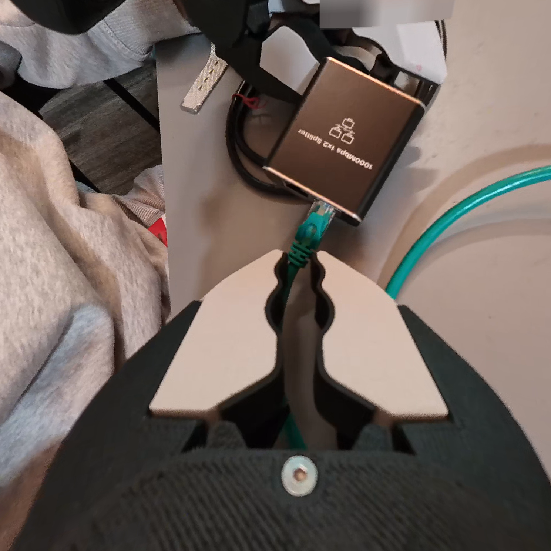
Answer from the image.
In the real scene, the surface at (9, 149) and the surface at (339, 279) are separated by 29.8 centimetres, point to point.
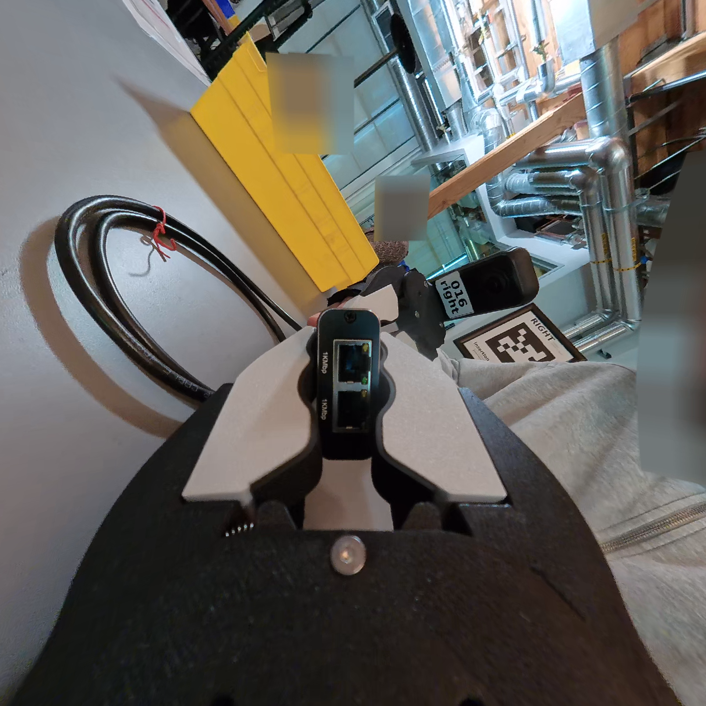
In the real scene, the framed marker board @ (516, 343) and the small black switch @ (349, 385) are separated by 102.3 centimetres, point to point.
